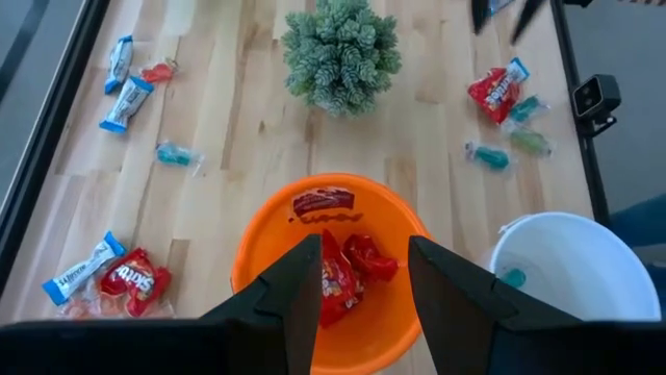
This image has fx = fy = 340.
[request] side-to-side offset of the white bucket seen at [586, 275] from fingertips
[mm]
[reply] right: 251 mm
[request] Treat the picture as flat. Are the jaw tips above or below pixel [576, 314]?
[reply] above
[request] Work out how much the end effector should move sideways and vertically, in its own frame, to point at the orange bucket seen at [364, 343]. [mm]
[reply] right: 15 mm / down: 172 mm
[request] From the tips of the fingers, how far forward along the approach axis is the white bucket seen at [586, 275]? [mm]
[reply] 202 mm
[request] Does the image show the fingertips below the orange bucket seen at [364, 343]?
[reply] no
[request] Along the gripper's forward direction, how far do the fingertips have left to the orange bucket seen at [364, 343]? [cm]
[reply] 13.6 cm
